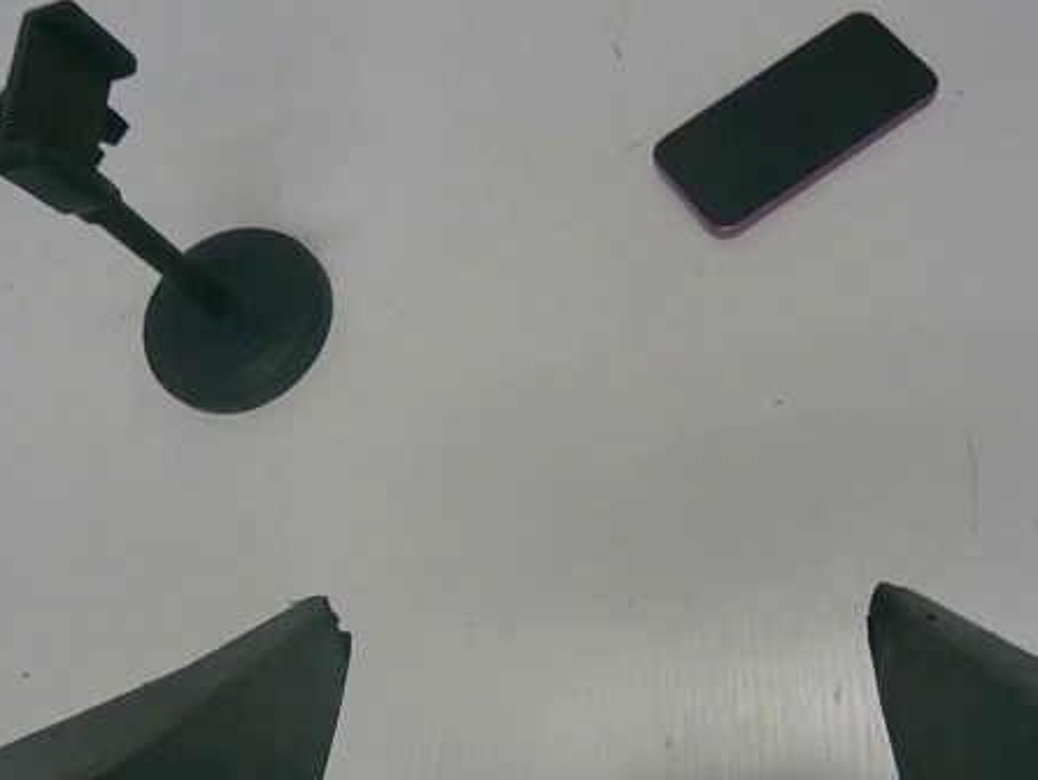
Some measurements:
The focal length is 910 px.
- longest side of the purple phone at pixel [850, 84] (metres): 0.14
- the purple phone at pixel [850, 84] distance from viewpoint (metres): 0.48
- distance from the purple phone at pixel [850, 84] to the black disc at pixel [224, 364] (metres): 0.37
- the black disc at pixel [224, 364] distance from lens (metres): 0.50
